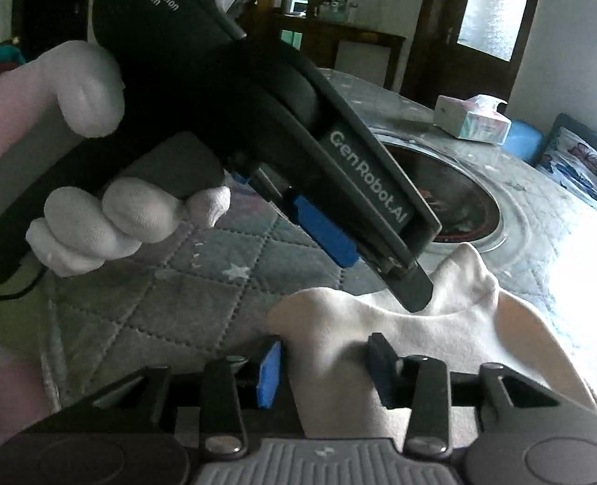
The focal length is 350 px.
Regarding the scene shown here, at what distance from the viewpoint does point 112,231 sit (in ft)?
0.401

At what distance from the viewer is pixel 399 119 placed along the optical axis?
55.2 centimetres

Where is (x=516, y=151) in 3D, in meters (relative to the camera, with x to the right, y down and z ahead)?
(0.913, -0.403, 1.233)

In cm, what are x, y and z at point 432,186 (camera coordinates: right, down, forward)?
(14.7, -6.4, 36.3)

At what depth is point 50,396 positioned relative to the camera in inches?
5.13

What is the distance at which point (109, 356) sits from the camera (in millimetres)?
157

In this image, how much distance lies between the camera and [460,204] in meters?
0.341

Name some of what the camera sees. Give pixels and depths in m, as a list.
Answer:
- garment (339, 347): 0.144 m

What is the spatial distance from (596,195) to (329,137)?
1.704m

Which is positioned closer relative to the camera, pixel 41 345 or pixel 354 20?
pixel 41 345

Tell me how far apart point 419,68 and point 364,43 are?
0.488 m

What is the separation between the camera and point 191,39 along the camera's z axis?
0.297 ft

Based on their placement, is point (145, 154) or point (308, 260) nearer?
point (145, 154)

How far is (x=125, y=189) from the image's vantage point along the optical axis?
0.116m

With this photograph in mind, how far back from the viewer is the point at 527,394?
6.5cm

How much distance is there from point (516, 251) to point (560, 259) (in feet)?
0.210

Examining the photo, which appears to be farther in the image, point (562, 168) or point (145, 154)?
point (562, 168)

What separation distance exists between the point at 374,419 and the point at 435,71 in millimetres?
2663
